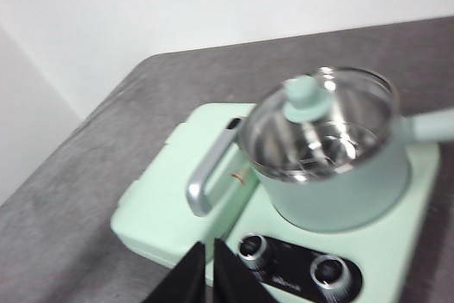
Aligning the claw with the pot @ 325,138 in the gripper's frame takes 132 mm to the right and 62 mm down.
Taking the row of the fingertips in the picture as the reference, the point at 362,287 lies below it.
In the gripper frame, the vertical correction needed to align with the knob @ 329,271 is 148 mm down.
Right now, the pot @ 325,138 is 343 mm from the gripper tips.
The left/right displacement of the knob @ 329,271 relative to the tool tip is 110 mm to the right.
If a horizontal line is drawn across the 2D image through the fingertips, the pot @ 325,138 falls above it.
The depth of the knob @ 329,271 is 351 mm.
